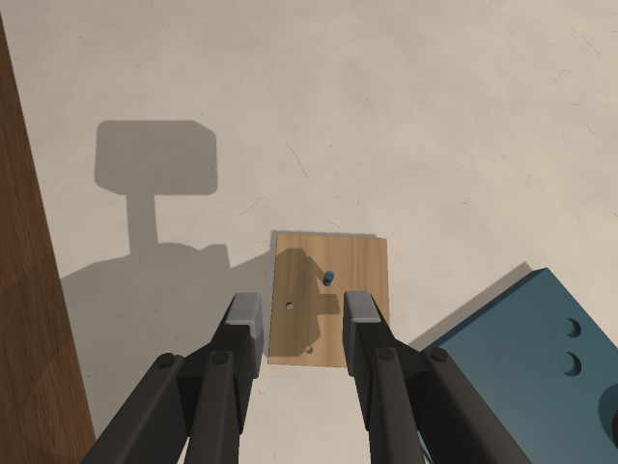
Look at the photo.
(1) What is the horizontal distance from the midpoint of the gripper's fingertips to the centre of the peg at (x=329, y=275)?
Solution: 1.1 inches
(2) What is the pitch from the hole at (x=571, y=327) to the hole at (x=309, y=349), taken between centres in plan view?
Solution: 6.2 inches
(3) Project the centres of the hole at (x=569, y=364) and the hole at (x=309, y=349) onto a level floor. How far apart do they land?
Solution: 5.9 inches
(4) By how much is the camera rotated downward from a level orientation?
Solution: 73°
